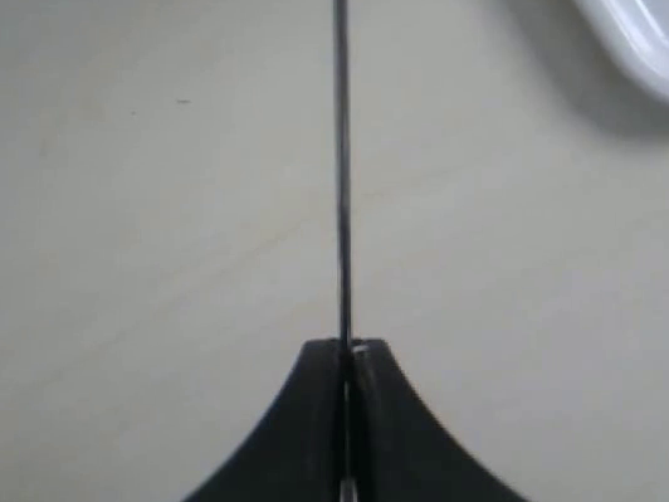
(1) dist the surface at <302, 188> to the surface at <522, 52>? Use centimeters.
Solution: approx 7.9cm
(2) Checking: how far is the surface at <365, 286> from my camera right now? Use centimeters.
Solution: Looks like 19.2cm.
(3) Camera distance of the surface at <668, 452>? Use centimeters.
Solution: The camera is 18.1cm from the surface at <668, 452>.
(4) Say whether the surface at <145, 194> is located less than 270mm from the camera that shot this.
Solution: yep
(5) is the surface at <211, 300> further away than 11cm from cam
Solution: yep
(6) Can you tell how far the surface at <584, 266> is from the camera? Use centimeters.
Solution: Maybe 18.4cm.
